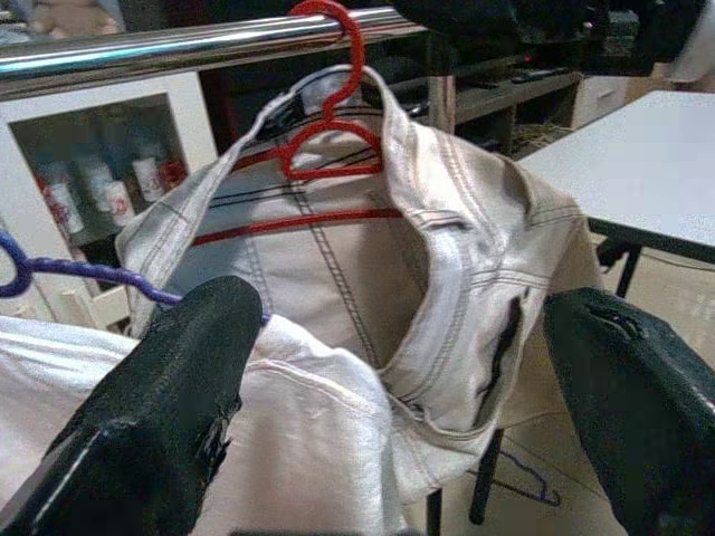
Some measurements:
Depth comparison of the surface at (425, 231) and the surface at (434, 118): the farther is the surface at (434, 118).
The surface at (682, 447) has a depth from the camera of 6.1 cm.
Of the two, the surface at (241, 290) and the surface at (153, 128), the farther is the surface at (153, 128).
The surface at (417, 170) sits 28.2 cm from the camera.
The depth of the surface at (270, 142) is 30.9 cm.
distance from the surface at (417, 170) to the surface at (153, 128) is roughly 71.6 cm
